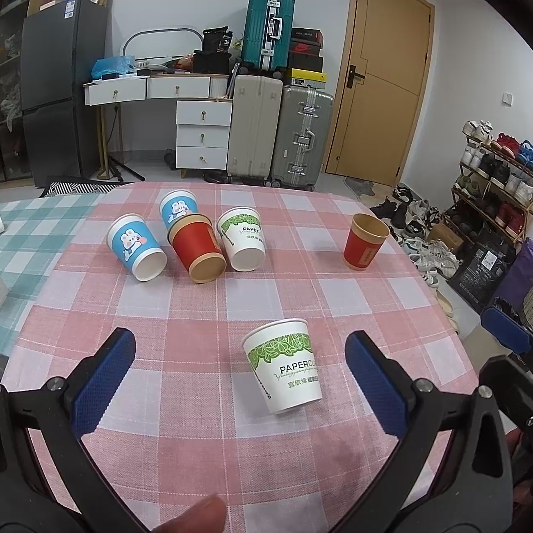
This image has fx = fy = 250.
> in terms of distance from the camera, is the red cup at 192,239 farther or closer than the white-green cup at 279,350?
farther
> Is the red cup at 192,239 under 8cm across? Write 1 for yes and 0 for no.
1
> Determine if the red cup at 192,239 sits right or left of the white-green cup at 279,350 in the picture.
left
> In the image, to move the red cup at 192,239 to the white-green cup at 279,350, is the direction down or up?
down
